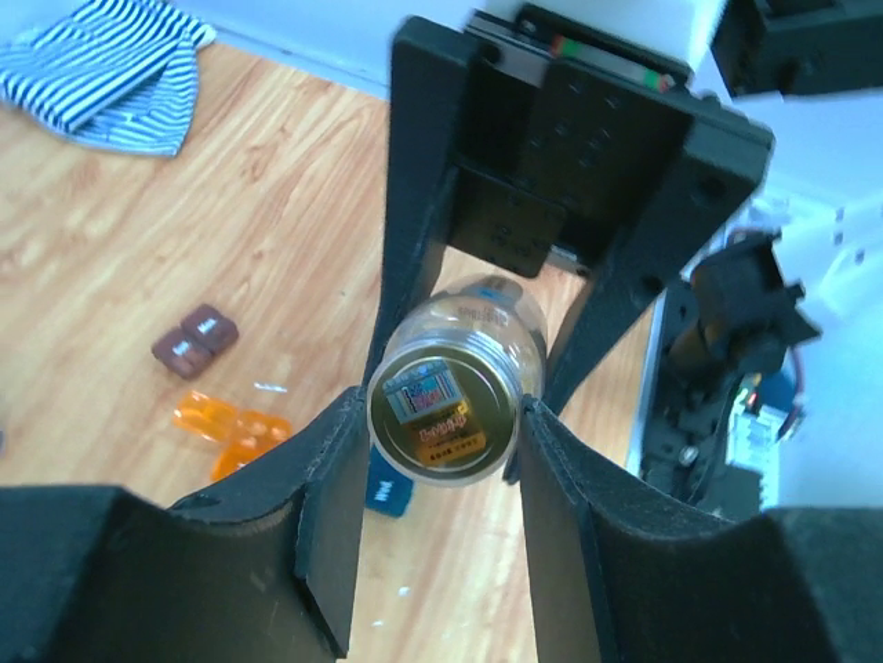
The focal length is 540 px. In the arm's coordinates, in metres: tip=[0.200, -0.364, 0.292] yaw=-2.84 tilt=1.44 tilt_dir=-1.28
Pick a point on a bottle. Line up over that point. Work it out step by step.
Bottle: pixel (451, 379)
Going straight down, the gripper lands at: (447, 403)
Gap right in the image ≈ -0.001 m
Gap up in the image ≈ -0.002 m
Image right, in the arm's axes = (cos(yaw), sin(yaw)) = (cos(-2.84), sin(-2.84)) = (-0.955, -0.297)
Image up, in the arm's axes = (-sin(yaw), cos(yaw)) = (0.297, -0.955)
Move = gap right × image right + gap up × image up = -0.001 × (-0.955, -0.297) + (-0.002) × (0.297, -0.955) = (0.000, 0.002) m
Goal = tip + move = (0.200, -0.364) + (0.000, 0.002) = (0.200, -0.362) m
Distance to move = √(0.000² + 0.002²) = 0.002 m
Lined up before the move (within 0.02 m)? 0.002 < 0.02, so yes
